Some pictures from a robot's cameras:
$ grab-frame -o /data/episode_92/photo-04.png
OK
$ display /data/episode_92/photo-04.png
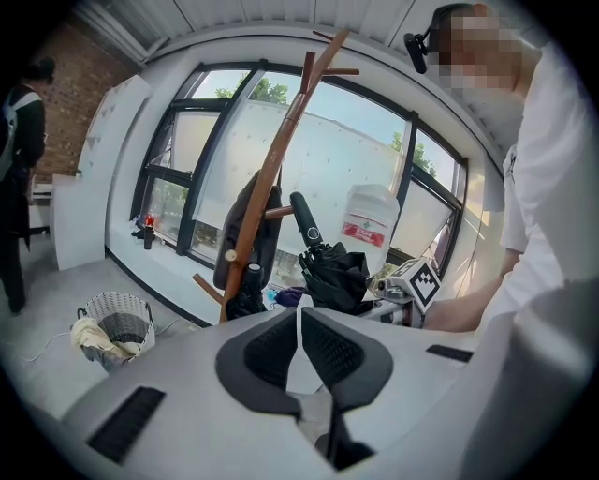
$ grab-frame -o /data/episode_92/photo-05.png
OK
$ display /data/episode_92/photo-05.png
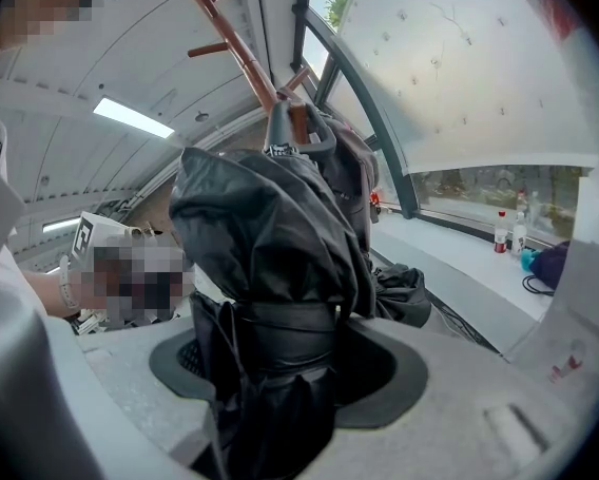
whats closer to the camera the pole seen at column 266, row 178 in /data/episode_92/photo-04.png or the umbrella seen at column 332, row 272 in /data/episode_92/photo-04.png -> It's the umbrella.
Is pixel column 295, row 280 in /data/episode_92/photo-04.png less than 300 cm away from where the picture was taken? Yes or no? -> Yes.
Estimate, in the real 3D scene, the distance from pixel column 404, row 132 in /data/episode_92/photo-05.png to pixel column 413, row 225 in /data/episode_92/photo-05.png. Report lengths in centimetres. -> Close to 69.4 cm.
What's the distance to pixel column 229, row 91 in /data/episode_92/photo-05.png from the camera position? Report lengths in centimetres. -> The depth is 179.0 cm.
